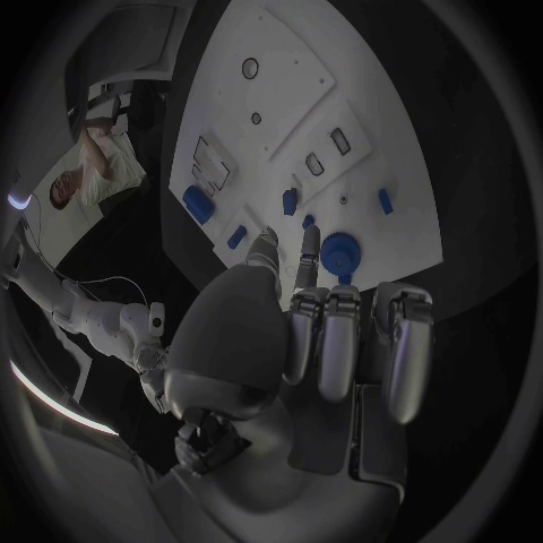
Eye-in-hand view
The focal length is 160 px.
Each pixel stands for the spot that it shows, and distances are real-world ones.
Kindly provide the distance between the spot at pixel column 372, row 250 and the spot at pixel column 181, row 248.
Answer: 50 centimeters
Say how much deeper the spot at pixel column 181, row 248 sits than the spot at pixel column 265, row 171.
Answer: 24 centimeters
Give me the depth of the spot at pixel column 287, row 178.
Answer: 18 centimeters
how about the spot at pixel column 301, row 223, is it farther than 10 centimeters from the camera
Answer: yes
